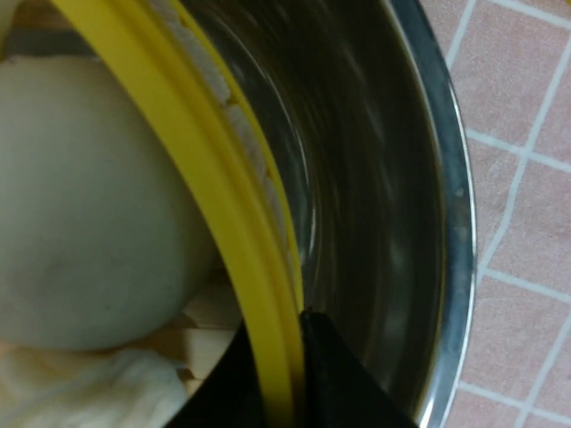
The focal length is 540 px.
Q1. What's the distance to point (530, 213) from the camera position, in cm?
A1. The camera is separated from point (530, 213) by 19.4 cm.

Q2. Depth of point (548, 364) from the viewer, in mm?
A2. The range from the camera to point (548, 364) is 205 mm.

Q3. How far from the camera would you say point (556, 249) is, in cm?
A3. From the lens, point (556, 249) is about 19.6 cm away.

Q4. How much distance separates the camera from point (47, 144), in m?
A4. In camera coordinates, point (47, 144) has a depth of 0.100 m.

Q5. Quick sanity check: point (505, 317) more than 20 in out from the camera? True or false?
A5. False.

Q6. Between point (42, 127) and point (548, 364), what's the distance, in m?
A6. distance from point (42, 127) to point (548, 364) is roughly 0.193 m

